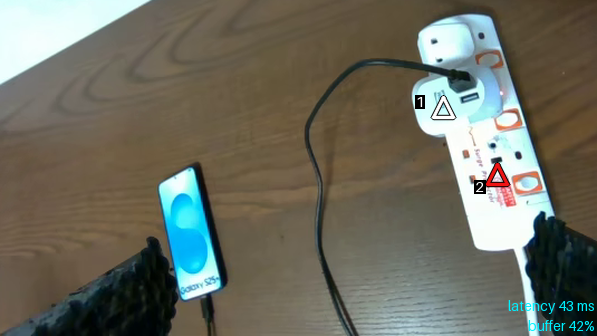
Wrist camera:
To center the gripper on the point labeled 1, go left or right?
right
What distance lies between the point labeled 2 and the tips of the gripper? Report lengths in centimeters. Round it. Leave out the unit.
24
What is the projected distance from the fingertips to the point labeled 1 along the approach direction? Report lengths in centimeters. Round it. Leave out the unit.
20
